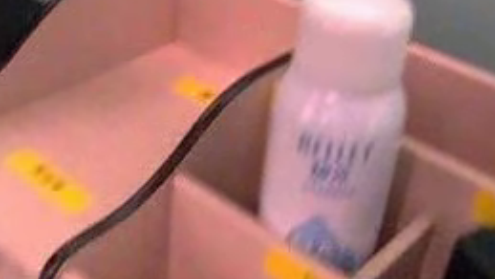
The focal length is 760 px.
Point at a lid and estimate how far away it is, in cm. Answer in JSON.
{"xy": [354, 35], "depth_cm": 23.0}
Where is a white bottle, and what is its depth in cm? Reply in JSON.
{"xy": [341, 102], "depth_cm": 24.0}
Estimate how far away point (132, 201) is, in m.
0.290
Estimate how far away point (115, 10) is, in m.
0.398
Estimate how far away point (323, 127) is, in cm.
24.2
